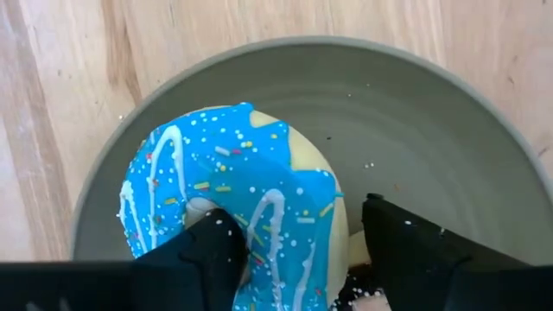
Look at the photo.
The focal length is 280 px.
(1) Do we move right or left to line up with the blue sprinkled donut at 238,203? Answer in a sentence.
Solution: It's left for the blue sprinkled donut at 238,203.
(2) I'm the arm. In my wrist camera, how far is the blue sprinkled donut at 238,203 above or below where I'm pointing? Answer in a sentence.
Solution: Nudge it 0.5 inches up.
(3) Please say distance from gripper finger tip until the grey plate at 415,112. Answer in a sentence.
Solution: The fingertips are 2.4 inches from the grey plate at 415,112.
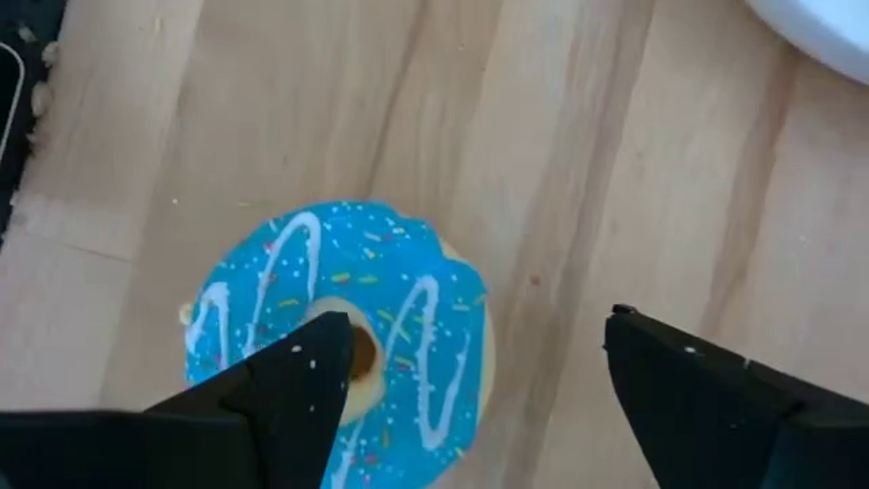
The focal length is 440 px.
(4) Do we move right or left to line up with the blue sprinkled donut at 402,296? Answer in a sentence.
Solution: It's left for the blue sprinkled donut at 402,296.
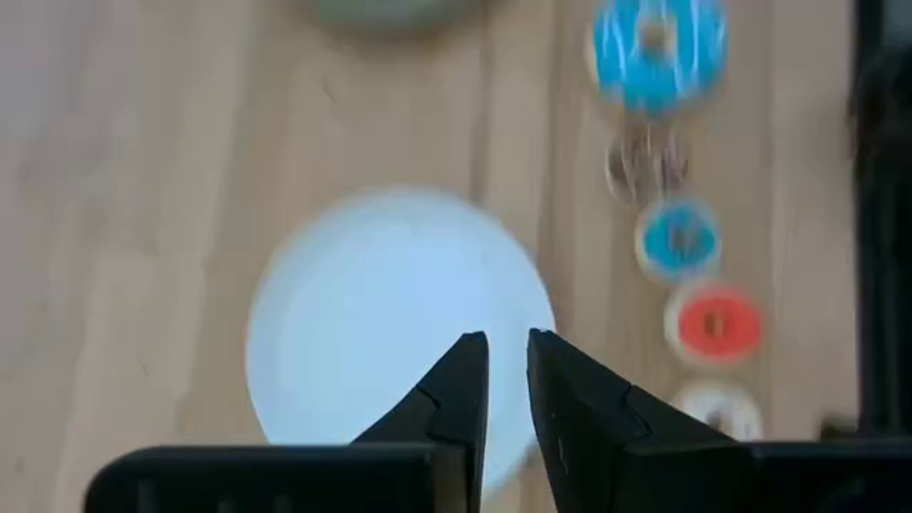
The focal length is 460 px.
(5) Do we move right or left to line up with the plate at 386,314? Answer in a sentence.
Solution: It's left for the plate at 386,314.
